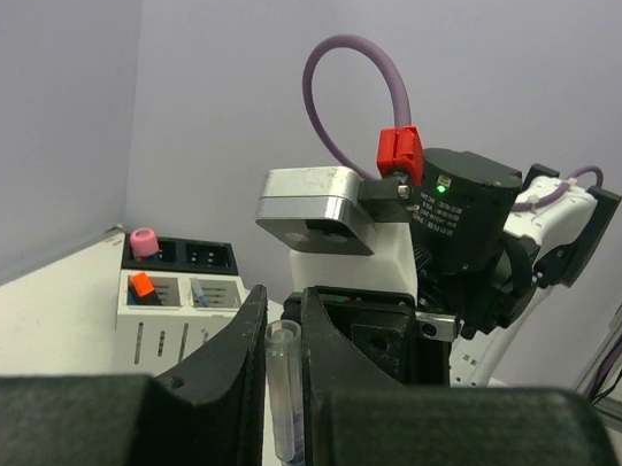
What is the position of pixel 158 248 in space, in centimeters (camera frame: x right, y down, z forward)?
(-26.5, 2.7, 77.4)

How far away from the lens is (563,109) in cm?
69.3

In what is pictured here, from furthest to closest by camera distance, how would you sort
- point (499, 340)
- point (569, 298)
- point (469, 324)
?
point (569, 298) → point (499, 340) → point (469, 324)

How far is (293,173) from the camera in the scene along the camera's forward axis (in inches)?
7.19

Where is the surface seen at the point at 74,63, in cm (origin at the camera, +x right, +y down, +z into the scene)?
(-42.3, -30.2, 79.7)

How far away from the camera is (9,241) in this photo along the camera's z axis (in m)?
0.81

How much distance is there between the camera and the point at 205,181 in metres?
0.97

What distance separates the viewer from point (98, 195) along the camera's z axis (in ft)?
3.22

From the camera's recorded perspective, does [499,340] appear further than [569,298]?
No

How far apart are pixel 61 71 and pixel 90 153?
182 millimetres

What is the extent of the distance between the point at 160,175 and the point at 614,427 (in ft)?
3.47

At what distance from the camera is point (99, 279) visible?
85.4 centimetres

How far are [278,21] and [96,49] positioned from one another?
1.129 feet

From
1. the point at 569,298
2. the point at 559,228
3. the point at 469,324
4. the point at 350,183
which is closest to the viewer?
the point at 350,183

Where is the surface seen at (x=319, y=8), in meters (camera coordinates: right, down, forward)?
(0.014, -0.388, 0.781)

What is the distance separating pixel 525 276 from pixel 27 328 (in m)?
0.72

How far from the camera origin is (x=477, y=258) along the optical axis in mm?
242

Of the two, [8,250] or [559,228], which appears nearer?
[559,228]

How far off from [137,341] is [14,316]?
0.25 m

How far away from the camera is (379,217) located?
0.18m

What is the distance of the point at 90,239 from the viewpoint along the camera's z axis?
3.273 ft

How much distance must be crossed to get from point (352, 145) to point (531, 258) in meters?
0.55

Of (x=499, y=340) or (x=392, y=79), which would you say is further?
(x=499, y=340)
